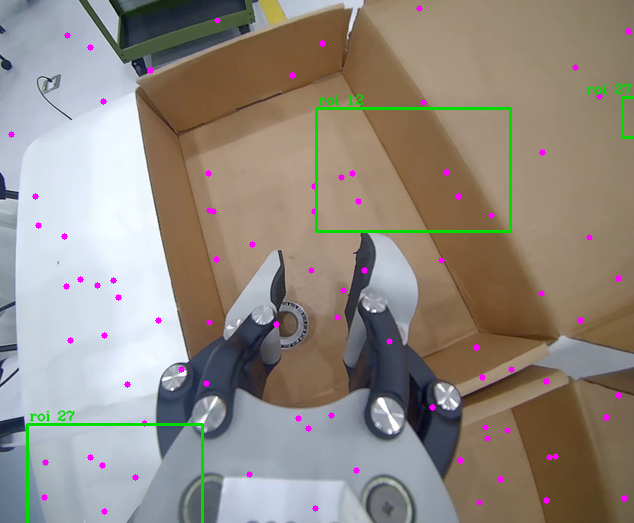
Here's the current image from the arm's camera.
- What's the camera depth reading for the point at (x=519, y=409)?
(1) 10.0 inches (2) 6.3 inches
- 2
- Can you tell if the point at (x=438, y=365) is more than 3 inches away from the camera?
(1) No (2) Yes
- 2
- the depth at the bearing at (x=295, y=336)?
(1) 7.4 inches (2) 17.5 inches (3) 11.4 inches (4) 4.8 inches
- 1
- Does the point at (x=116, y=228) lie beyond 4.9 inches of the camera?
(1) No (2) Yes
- 2
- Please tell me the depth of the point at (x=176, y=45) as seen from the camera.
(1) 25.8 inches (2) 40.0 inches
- 2
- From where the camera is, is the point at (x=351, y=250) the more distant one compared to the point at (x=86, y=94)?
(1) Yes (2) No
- 2
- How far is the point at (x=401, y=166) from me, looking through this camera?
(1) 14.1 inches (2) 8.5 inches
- 2
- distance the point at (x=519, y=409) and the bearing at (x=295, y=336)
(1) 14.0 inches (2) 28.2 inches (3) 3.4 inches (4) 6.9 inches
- 4
